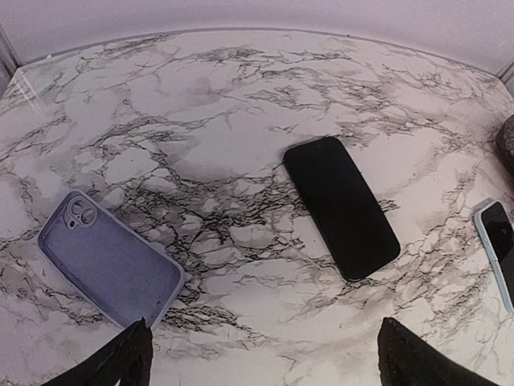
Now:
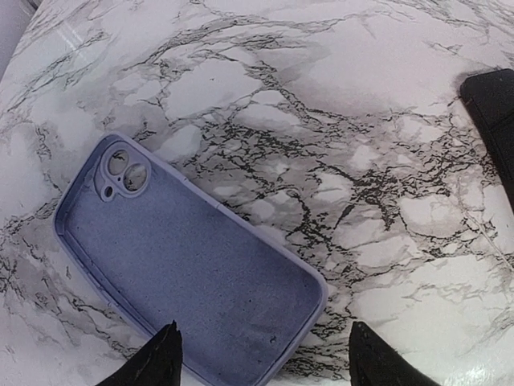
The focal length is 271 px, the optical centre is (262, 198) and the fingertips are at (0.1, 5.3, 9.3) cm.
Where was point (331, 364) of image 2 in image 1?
[193, 320]
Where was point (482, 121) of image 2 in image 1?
[294, 176]
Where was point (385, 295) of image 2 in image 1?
[221, 280]
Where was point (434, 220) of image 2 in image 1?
[252, 238]
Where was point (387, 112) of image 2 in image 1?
[228, 178]
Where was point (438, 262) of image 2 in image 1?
[256, 262]
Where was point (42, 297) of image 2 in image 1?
[23, 291]
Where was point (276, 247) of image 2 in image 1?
[160, 252]
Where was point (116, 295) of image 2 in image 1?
[75, 282]
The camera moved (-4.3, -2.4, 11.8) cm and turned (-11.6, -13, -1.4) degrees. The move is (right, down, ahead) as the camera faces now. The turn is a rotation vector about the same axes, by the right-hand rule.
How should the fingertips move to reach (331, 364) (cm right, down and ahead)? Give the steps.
Match in image 1: (193, 320)
Lens distortion: too large to triangulate
Depth by eye ≈ 11.1 cm
Right of the camera ≈ 3.3 cm
Down from the camera ≈ 8.0 cm
Offset = (right, down, depth) - fingertips = (3.3, 8.0, 11.1) - (0.1, 5.3, 9.3) = (3.2, 2.7, 1.8) cm
Is that point where the fingertips would close? no
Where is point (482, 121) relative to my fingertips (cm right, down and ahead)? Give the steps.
Match in image 1: (294, 176)
Lens distortion: too large to triangulate
Depth by eye ≈ 12.3 cm
Right of the camera ≈ 13.4 cm
Down from the camera ≈ -4.7 cm
Offset = (right, down, depth) - fingertips = (13.4, -4.7, 12.3) - (0.1, 5.3, 9.3) = (13.3, -10.0, 3.0) cm
Is that point where the fingertips would close? no
